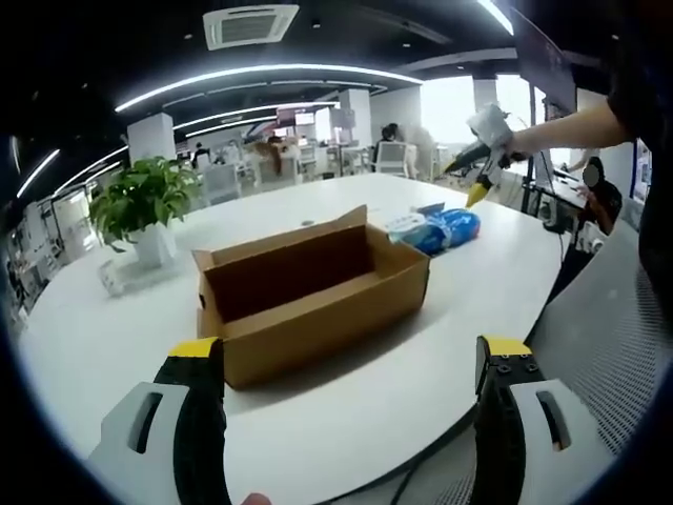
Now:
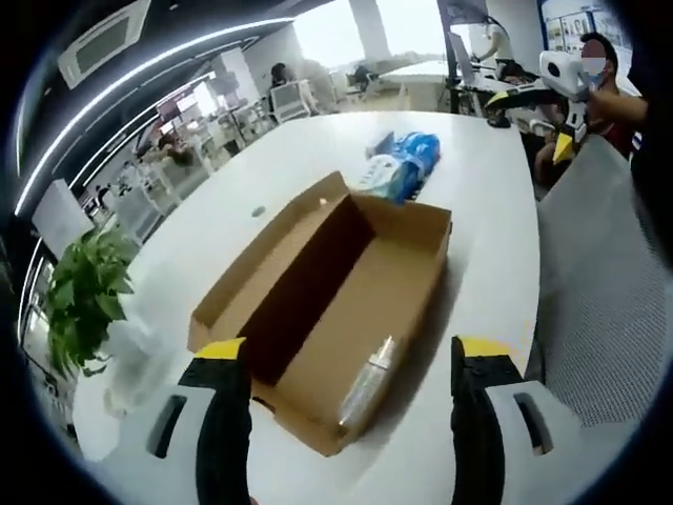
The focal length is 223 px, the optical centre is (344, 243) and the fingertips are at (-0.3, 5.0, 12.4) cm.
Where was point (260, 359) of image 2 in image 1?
[227, 299]
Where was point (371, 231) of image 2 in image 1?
[372, 265]
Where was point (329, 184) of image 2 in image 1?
[357, 214]
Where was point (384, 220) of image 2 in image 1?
[387, 261]
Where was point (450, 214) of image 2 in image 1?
[428, 258]
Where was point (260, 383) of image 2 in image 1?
[217, 314]
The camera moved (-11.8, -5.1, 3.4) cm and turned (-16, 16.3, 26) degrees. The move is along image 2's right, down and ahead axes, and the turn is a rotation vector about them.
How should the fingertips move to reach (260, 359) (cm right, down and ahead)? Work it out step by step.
Match in image 1: (227, 299)
Lens distortion: significant, but it mostly cancels in the depth
With the camera's turn undone = (227, 299) rotated by (16, -16.3, -26) degrees = (174, 308)
Disparity in x = 174 − 260 = -86 px
Pixels from centre = 174 − 344 = -170 px
Depth = (focal length × move right − pixels from centre × move ahead) / disparity = (223 × (-11.8) − (-170) × 3.4) / (-86) = (-2631.4 − (-578)) / (-86) = -2053.4 / (-86) = 23.9 cm
Right of the camera ≈ -10.6 cm
Down from the camera ≈ 14.6 cm
Offset = (right, down, depth) − fingertips = (-10.6, 14.6, 23.9) − (-0.3, 5.0, 12.4) = (-10.3, 9.6, 11.5) cm
Would closing now pinch that exact spot? no
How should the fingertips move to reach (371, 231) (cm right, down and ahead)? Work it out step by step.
Match in image 1: (372, 265)
Lens distortion: small
With the camera's turn undone = (372, 265) rotated by (16, -16.3, -26) degrees = (302, 204)
Disparity in x = 302 − 371 = -69 px
Pixels from centre = 302 − 344 = -42 px
Depth = (focal length × move right − pixels from centre × move ahead) / disparity = (223 × (-11.8) − (-42) × 3.4) / (-69) = (-2631.4 − (-142.8)) / (-69) = -2488.6 / (-69) = 36.1 cm
Right of the camera = (x − centre x) × depth / focal length = (371 − 344) × 36.1 / 223 = 4.4 cm
Down from the camera = (y − centre y) × depth / focal length = (231 − 243) × 36.1 / 223 = -1.9 cm
Offset = (right, down, depth) − fingertips = (4.4, -1.9, 36.1) − (-0.3, 5.0, 12.4) = (4.7, -6.9, 23.7) cm
Would closing now pinch that exact spot? no
